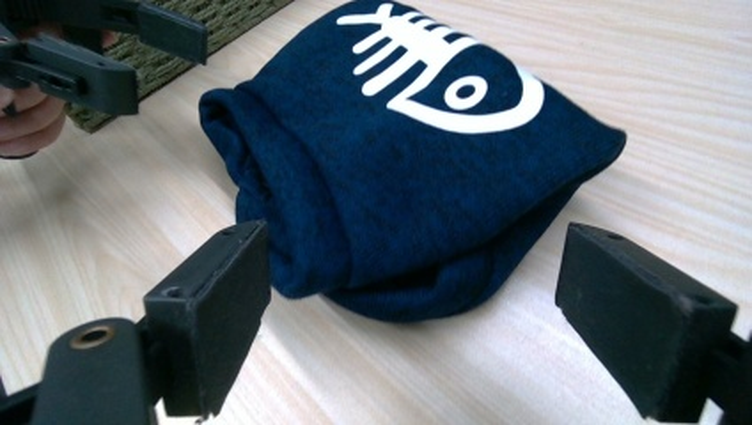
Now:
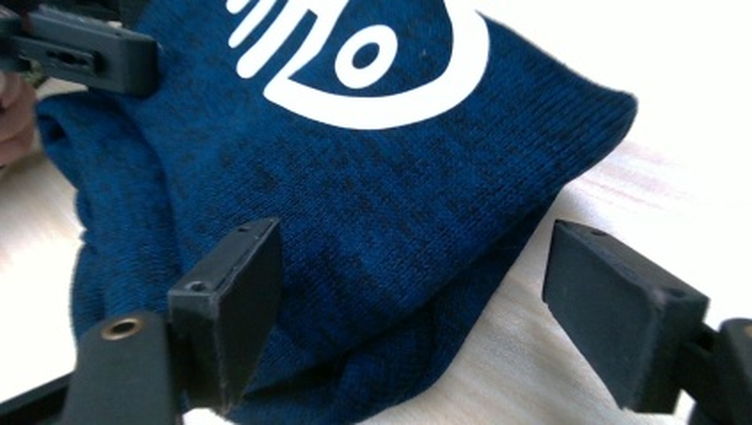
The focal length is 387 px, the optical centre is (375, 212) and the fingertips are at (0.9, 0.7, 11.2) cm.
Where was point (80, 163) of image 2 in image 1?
[247, 134]
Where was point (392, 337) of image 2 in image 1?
[469, 257]
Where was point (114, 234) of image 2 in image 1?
[285, 176]
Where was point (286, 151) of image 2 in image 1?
[410, 139]
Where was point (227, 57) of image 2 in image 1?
[353, 80]
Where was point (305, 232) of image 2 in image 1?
[420, 187]
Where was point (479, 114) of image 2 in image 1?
[538, 129]
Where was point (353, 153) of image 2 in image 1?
[455, 144]
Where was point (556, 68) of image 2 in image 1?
[582, 111]
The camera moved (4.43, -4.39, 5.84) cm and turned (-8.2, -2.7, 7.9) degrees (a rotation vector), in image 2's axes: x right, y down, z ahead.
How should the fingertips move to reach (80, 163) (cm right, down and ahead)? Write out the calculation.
In image 1: (247, 134)
Lens distortion: small
Corrected for the turn = (247, 134) rotated by (8.2, 2.7, -7.9) degrees = (249, 94)
Disparity in x = 249 − 80 = 169 px
Pixels from centre = 249 − 375 = -126 px
Depth = (focal length × move right − pixels from centre × move ahead) ÷ disparity = (387 × 4.43 − (-126) × 5.84) ÷ 169 = (1714.41 − (-735.84)) ÷ 169 = 2450.25 ÷ 169 = 14.5 cm
Right of the camera ≈ -11.2 cm
Down from the camera ≈ -1.8 cm
Offset = (right, down, depth) − fingertips = (-11.2, -1.8, 14.5) − (0.9, 0.7, 11.2) = (-12.1, -2.5, 3.3) cm
Would closing now pinch that exact spot? no
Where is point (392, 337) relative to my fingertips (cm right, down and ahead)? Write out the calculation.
In image 1: (469, 257)
Lens distortion: small
Corrected for the turn = (469, 257) rotated by (8.2, 2.7, -7.9) degrees = (490, 187)
Disparity in y = 187 − 337 = -150 px
Pixels from centre = 187 − 212 = -25 px
Depth = (focal length × move down − pixels from centre × move ahead) ÷ disparity = (387 × (-4.39) − (-25) × 5.84) ÷ (-150) = (-1698.93 − (-146)) ÷ (-150) = -1552.93 ÷ (-150) = 10.4 cm
Right of the camera = (x − centre x) × depth ÷ focal length = (392 − 375) × 10.4 ÷ 387 = 0.5 cm
Down from the camera = (y − centre y) × depth ÷ focal length = (337 − 212) × 10.4 ÷ 387 = 3.4 cm
Offset = (right, down, depth) − fingertips = (0.5, 3.4, 10.4) − (0.9, 0.7, 11.2) = (-0.4, 2.7, -0.8) cm
Would closing now pinch that exact spot? no
